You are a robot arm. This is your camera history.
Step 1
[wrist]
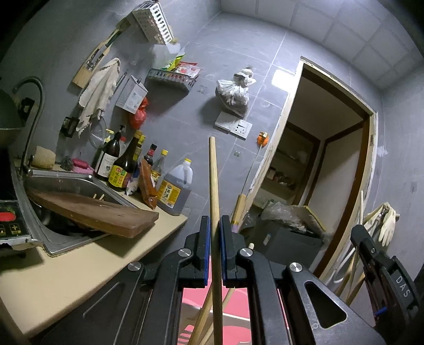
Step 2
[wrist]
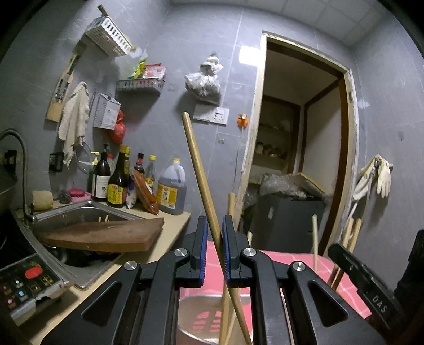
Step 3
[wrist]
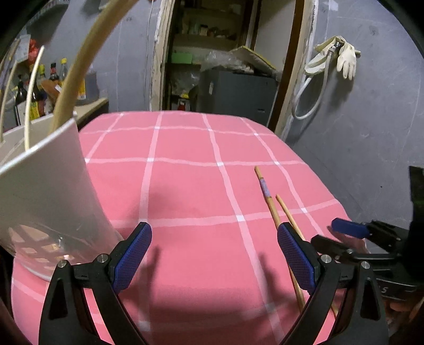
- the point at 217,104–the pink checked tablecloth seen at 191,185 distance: 996 millimeters
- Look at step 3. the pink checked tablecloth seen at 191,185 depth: 204 millimeters
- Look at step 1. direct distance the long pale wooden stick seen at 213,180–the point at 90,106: 629 millimeters
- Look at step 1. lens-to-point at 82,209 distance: 274 millimeters
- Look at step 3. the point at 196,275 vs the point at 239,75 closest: the point at 196,275
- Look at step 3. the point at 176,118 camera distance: 343 millimeters
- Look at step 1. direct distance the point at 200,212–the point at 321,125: 1985 millimeters
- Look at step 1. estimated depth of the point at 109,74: 460 millimeters
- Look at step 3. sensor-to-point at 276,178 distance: 246 millimeters
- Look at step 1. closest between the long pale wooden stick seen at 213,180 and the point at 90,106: the long pale wooden stick seen at 213,180
